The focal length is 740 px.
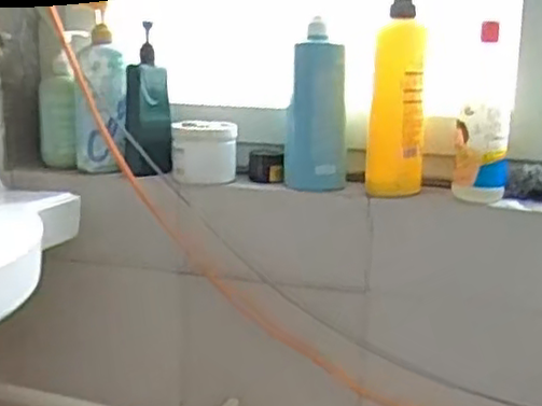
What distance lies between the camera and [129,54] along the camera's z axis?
1.002 meters

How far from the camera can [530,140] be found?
936 millimetres

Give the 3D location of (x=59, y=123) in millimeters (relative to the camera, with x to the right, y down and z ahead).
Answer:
(-288, -109, 1015)

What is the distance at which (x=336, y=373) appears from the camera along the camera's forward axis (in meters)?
0.931

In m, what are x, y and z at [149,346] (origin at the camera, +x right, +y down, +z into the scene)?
(-0.172, 0.202, 1.044)

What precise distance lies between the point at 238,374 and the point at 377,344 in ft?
0.651

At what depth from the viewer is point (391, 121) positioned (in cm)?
89.1

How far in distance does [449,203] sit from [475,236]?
0.051 metres

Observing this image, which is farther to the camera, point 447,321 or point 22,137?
point 22,137

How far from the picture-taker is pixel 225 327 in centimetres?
97.7

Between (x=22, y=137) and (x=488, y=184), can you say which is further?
(x=22, y=137)

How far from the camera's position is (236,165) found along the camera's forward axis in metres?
1.002

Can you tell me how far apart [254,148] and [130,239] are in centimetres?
20.8

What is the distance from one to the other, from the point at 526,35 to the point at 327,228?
0.342 m

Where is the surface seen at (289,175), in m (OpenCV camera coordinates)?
(0.024, -0.036, 0.949)

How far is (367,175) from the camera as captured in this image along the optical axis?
0.917 meters

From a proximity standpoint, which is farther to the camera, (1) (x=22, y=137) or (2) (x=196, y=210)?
(1) (x=22, y=137)

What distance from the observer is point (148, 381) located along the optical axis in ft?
3.495

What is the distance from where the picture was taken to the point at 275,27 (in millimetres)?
942

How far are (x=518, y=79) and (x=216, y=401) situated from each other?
1.919 ft

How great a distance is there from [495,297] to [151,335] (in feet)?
1.541
